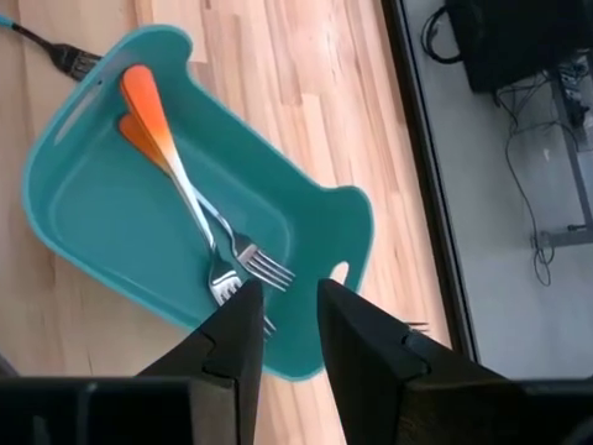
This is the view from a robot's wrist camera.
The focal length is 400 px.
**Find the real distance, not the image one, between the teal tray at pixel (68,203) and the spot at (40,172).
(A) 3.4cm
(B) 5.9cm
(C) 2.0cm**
B

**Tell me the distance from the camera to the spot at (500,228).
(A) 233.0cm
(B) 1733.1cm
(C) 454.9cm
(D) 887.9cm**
A

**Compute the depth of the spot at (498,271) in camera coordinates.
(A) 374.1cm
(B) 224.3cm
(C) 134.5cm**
B

